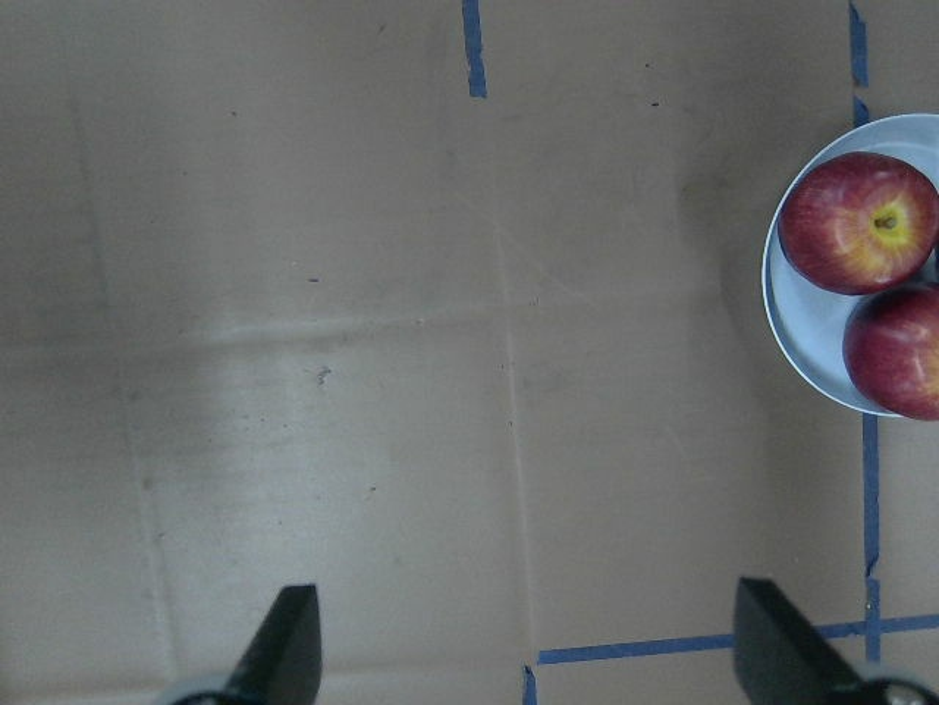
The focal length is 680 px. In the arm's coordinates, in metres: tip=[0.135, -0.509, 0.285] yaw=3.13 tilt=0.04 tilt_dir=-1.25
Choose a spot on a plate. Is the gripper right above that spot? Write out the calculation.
Plate: pixel (798, 344)
Going straight down, the gripper lands at: (498, 417)
Gap right in the picture ≈ 0.188 m
Gap up in the picture ≈ 0.045 m
Picture right, in the arm's axes = (cos(yaw), sin(yaw)) = (cos(3.13), sin(3.13)) = (-1.000, 0.012)
Picture up, in the arm's axes = (-sin(yaw), cos(yaw)) = (-0.012, -1.000)
Move = gap right × picture right + gap up × picture up = 0.188 × (-1.000, 0.012) + 0.045 × (-0.012, -1.000) = (-0.189, -0.043) m
Target = tip + move = (0.135, -0.509) + (-0.189, -0.043) = (-0.054, -0.552) m
Length of the move = √((-0.189)² + (-0.043)²) = 0.194 m
Lined up (within 0.02 m)? 0.194 ≥ 0.02, so no
